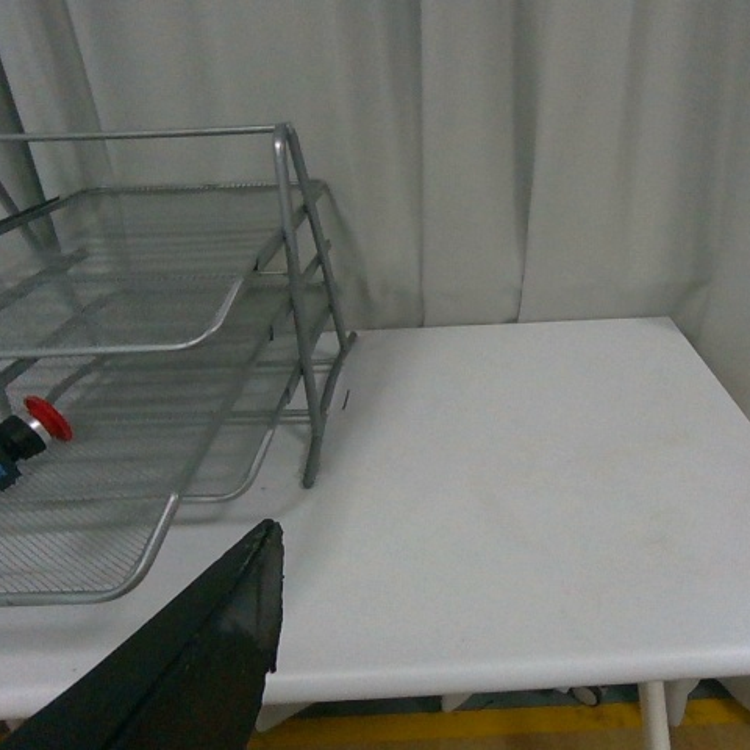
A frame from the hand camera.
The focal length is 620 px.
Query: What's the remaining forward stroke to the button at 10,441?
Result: Still 242 mm.
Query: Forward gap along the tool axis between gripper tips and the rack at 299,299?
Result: The rack at 299,299 is 393 mm ahead.
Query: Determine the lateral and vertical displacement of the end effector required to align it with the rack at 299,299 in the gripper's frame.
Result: You'd move 140 mm to the left and 124 mm down.
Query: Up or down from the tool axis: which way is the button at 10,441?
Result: The gripper should go down.
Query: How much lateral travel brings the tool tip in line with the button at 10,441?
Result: 294 mm to the left, more or less.
